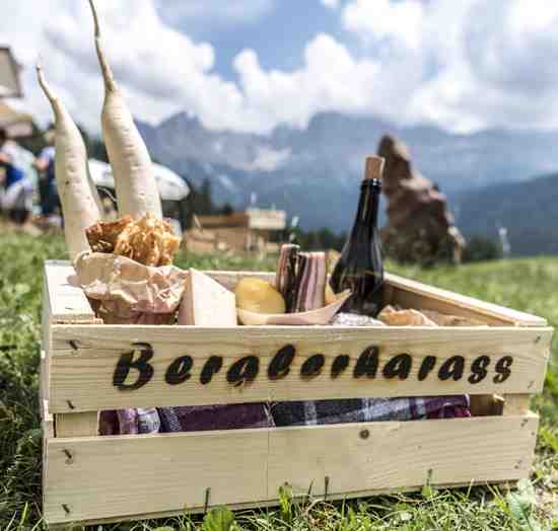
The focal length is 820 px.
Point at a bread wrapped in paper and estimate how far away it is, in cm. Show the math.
Position in the image: (130, 289)
Endpoints: (76, 273), (180, 302)
Size in the image = sqrt((180 - 76)^2 + (302 - 273)^2) = 108 px
True size: about 10.4 cm
Distance = focal length * true size / size in the image = 820 * 10.4 / 108 = 79.0 cm
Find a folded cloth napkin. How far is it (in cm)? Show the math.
Position in the image: (368, 409)
Endpoints: (271, 413), (468, 405)
Size in the image = sqrt((468 - 271)^2 + (413 - 405)^2) = 197 px
True size: about 20.2 cm
Distance = focal length * true size / size in the image = 820 * 20.2 / 197 = 84.1 cm
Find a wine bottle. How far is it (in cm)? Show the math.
Position in the image: (364, 250)
Endpoints: (358, 313), (372, 157)
Size in the image = sqrt((372 - 358)^2 + (313 - 157)^2) = 157 px
True size: about 20.4 cm
Distance = focal length * true size / size in the image = 820 * 20.4 / 157 = 106.5 cm
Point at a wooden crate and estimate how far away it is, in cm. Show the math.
Position in the image: (280, 452)
Endpoints: (45, 420), (540, 391)
Size in the image = sqrt((540 - 45)^2 + (420 - 391)^2) = 496 px
True size: about 47.0 cm
Distance = focal length * true size / size in the image = 820 * 47.0 / 496 = 77.7 cm
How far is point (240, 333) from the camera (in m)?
0.74
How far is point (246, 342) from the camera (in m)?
0.75
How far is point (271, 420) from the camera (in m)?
0.80
